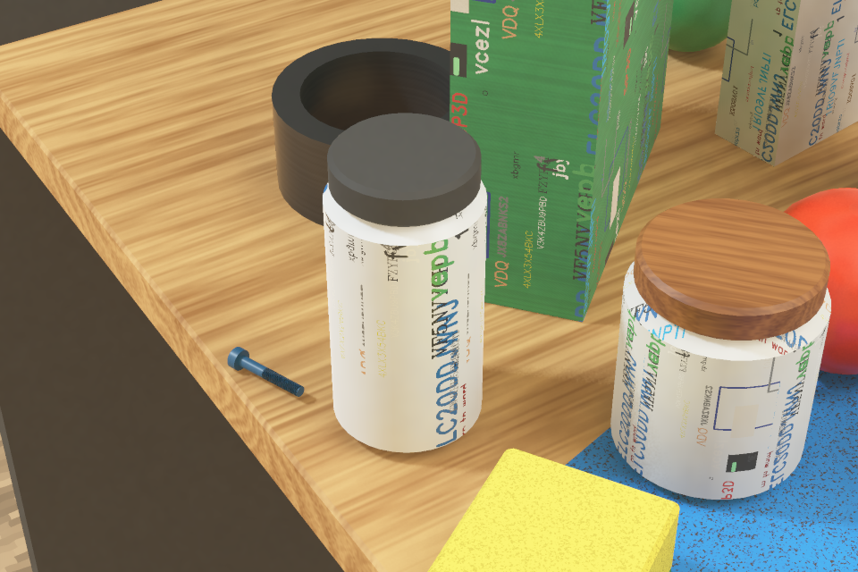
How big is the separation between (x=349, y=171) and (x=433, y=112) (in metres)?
0.242

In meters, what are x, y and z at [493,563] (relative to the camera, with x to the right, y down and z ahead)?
(0.022, 0.094, 0.537)

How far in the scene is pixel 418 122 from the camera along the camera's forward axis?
59.1 centimetres

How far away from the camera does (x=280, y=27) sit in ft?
2.981

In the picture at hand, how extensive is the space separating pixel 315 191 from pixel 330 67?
0.075 m

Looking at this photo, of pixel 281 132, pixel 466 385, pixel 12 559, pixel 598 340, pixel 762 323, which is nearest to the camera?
pixel 762 323

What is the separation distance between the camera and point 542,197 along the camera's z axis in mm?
665

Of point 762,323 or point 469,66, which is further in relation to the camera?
point 469,66

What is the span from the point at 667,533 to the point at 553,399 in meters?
0.120

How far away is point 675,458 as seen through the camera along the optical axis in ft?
1.967

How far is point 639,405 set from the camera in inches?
23.59

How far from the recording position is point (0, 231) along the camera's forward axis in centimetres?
104.9

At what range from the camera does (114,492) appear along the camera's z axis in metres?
1.234

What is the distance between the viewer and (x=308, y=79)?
0.775 metres

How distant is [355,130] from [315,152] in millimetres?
148

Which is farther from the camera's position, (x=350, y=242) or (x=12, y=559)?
(x=12, y=559)

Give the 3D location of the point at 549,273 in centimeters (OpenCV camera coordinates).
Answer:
(5.2, -0.6, 68.8)
